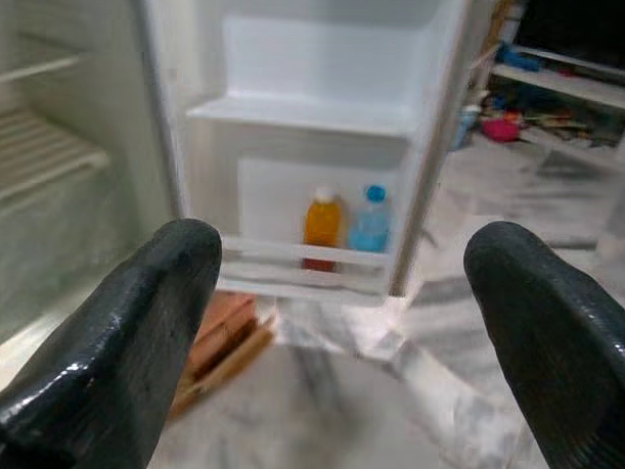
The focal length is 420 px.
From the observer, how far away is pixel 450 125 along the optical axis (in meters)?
0.524

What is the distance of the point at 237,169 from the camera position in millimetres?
656

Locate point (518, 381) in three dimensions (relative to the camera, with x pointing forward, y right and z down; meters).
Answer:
(0.085, 0.042, 0.030)

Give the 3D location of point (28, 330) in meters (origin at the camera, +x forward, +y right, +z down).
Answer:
(0.571, -0.396, 0.134)

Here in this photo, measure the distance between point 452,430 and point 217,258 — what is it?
3.108 ft

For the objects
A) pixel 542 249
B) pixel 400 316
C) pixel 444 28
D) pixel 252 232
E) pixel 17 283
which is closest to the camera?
pixel 542 249

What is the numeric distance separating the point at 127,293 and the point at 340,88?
541 millimetres

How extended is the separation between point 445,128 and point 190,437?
75.2cm

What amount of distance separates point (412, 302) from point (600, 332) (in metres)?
1.116

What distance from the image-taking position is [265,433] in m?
0.855

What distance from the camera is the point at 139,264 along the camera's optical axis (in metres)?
0.074

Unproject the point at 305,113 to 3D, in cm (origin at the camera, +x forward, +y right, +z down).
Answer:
(56.0, -1.0, -16.4)

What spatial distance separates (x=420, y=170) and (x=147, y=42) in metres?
0.403

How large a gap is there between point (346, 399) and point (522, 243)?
910 millimetres

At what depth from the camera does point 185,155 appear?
0.602 metres

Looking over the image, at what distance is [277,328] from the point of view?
1.039m

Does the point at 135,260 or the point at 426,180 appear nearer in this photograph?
the point at 135,260

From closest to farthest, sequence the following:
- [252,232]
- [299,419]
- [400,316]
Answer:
[252,232] → [299,419] → [400,316]

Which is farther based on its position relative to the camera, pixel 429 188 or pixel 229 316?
pixel 229 316

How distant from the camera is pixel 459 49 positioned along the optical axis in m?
0.464

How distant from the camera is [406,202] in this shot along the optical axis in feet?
1.912

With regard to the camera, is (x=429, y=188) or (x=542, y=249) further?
(x=429, y=188)

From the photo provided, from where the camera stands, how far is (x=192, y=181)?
639 mm
